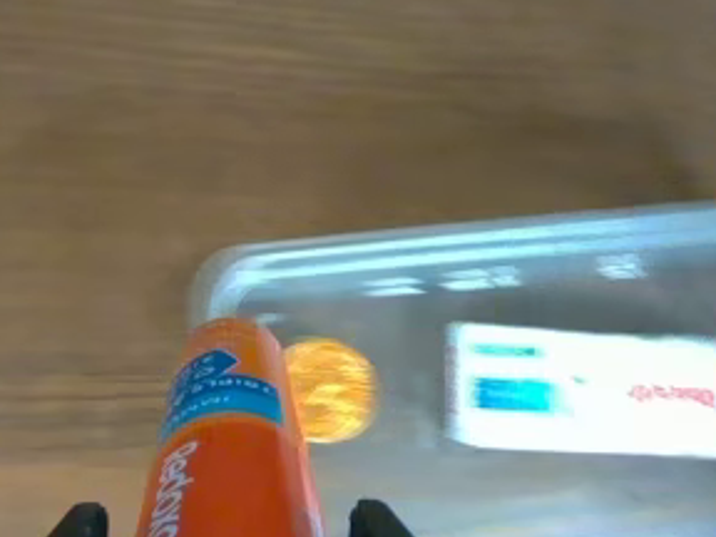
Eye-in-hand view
Report the depth value at point (x=48, y=217). (Unit: centimetres) -> 35.4
How far is it from point (x=612, y=227) over to point (x=573, y=369), in centimetres? -> 8.9
How far from the camera would you say point (x=115, y=108) is, in centimetres? -> 37.1
Which is the more faraway one, point (x=563, y=21) or point (x=100, y=140)? -> point (x=563, y=21)
How far away does point (x=650, y=476) sit from the point where this was shot, in centimetres? -> 40.6
